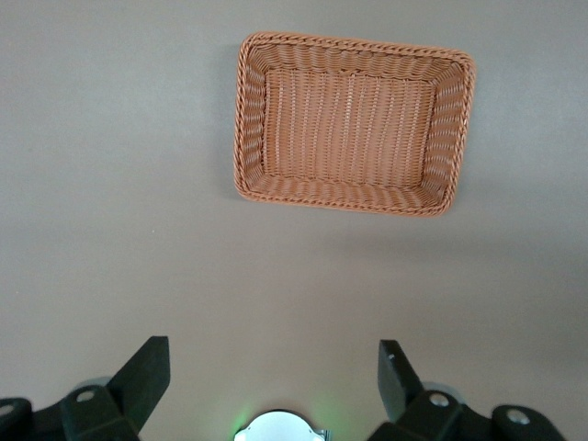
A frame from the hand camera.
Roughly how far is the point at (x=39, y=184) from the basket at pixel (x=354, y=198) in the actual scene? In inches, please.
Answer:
Approximately 21.7 in.
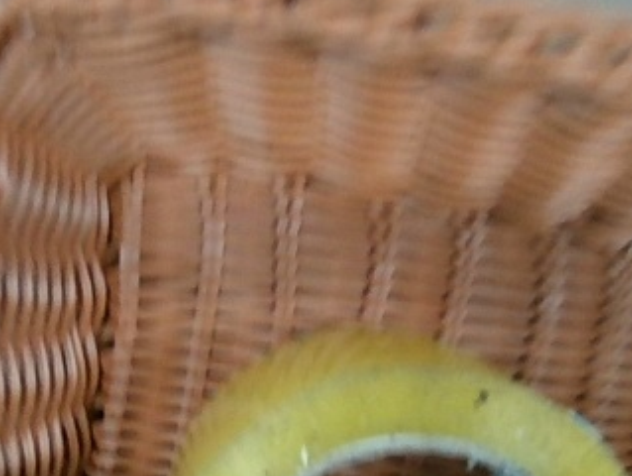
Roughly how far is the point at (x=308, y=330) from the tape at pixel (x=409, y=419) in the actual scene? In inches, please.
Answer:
Approximately 2.3 in.
